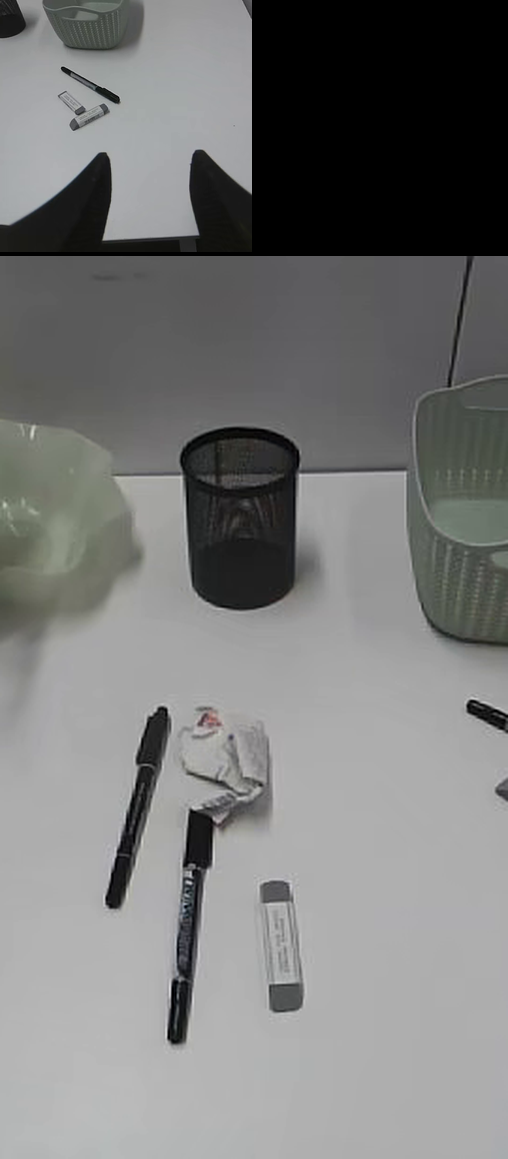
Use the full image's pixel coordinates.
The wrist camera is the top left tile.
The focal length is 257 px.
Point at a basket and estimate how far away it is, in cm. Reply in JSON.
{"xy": [86, 23], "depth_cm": 46.5}
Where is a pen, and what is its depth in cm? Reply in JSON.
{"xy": [90, 84], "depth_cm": 45.5}
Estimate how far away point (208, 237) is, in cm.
9.5
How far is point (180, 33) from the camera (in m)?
0.56
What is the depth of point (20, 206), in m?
0.33
